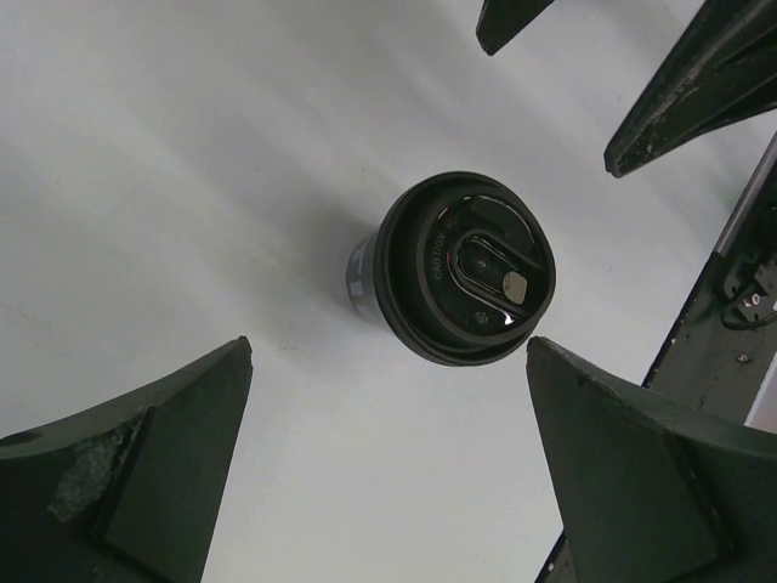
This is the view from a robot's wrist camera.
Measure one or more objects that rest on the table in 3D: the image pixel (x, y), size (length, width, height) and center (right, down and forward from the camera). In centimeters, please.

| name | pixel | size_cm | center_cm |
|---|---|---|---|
| coffee cup with black lid | [460, 270] | [8.1, 7.9, 11.2] | [1.6, -0.9, 25.3] |

